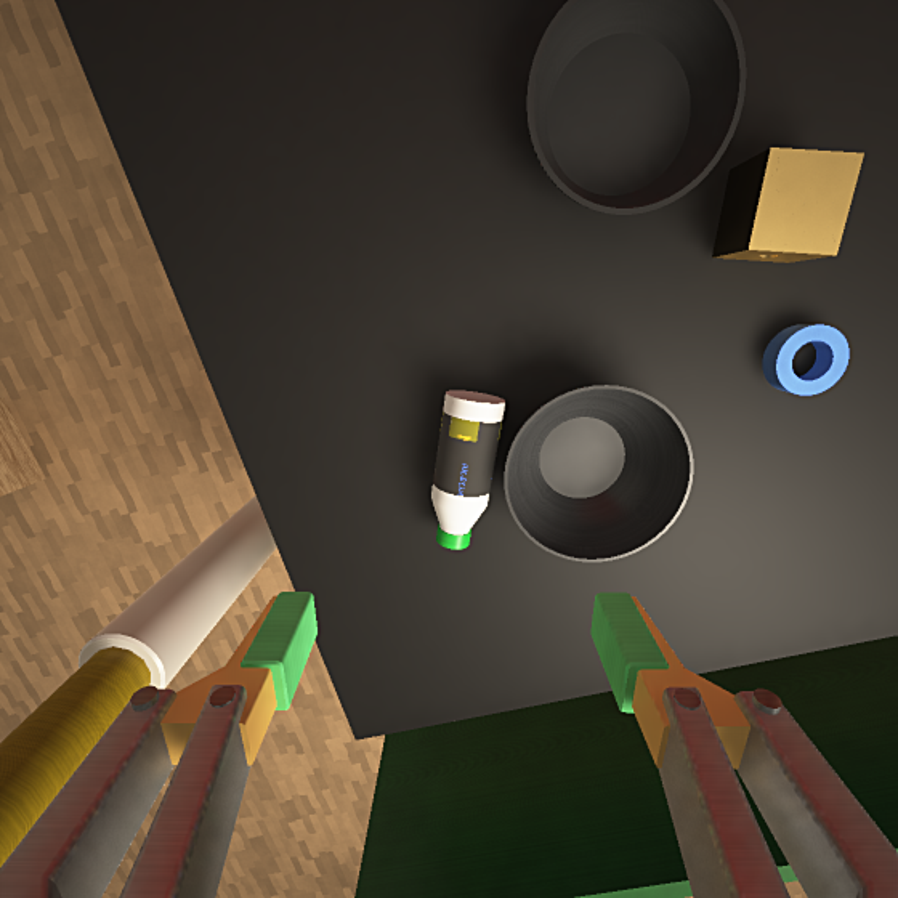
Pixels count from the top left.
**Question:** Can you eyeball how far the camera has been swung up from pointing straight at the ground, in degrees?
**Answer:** 16 deg.

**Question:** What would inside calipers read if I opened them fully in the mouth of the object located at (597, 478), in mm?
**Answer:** 142 millimeters.

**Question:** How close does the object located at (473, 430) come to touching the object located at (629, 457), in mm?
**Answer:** 13 millimeters.

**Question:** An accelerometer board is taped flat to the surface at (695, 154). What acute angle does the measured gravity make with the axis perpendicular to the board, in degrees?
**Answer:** 63 deg.

